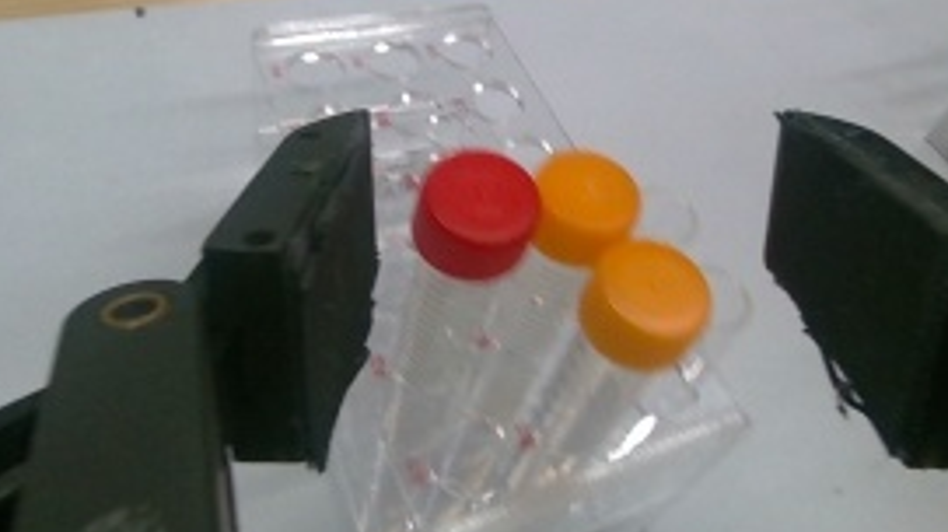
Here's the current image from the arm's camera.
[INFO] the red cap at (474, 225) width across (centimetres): 2.0
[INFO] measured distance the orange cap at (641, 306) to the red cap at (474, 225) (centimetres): 3.1
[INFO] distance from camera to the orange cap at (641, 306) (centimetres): 12.5
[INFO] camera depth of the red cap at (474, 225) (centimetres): 12.1
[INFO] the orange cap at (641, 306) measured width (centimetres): 1.9
